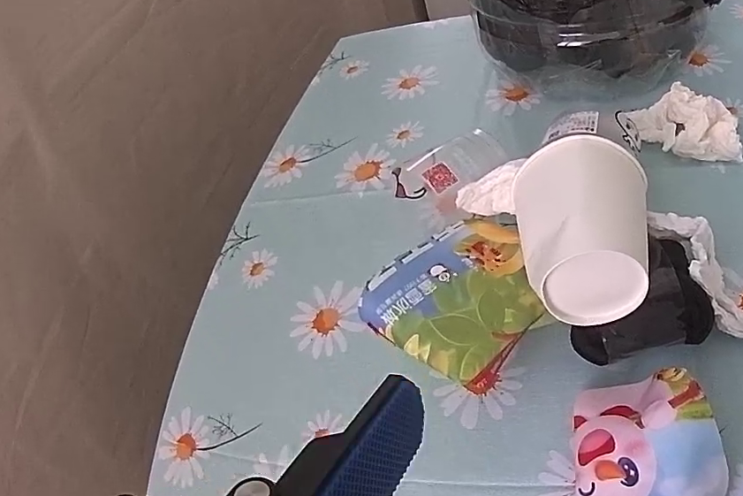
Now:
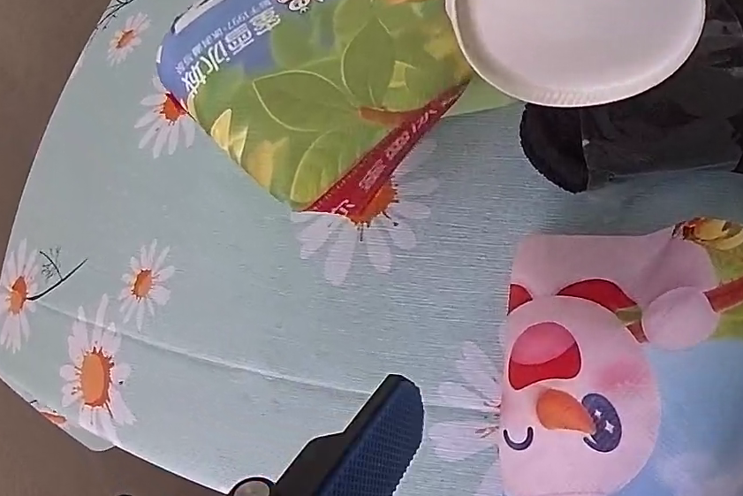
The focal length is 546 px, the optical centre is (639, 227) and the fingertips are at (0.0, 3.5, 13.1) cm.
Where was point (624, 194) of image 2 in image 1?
[628, 363]
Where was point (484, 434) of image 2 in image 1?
out of view
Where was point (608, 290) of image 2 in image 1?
[624, 410]
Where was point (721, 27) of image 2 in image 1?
[663, 272]
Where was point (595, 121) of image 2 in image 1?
[607, 329]
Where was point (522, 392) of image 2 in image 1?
[586, 466]
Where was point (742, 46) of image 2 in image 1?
[675, 281]
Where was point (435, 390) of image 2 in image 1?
[536, 477]
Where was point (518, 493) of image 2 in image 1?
out of view
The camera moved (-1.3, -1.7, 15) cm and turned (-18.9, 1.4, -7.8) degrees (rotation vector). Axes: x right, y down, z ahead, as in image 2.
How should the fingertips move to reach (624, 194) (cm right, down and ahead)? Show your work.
In image 1: (628, 363)
Lens distortion: too large to triangulate
Estimated depth ≈ 18.3 cm
Right of the camera = (x - centre x) * depth / focal length = (624 - 639) * 18.3 / 546 = -0.5 cm
Down from the camera = (y - centre y) * depth / focal length = (194 - 227) * 18.3 / 546 = -1.1 cm
From the fingertips = (right, down, depth) - fingertips = (-0.5, -1.1, 18.3) - (0.0, 3.5, 13.1) = (-0.5, -4.6, 5.2) cm
Between the fingers? no
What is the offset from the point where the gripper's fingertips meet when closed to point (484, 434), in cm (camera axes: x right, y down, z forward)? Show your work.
In image 1: out of view, so can't triangulate
Estimated depth ≈ 15.2 cm
Right of the camera ≈ -4.7 cm
Down from the camera ≈ 6.3 cm
From the fingertips = (right, down, depth) - fingertips = (-4.7, 6.3, 15.2) - (0.0, 3.5, 13.1) = (-4.7, 2.8, 2.1) cm
Between the fingers? no
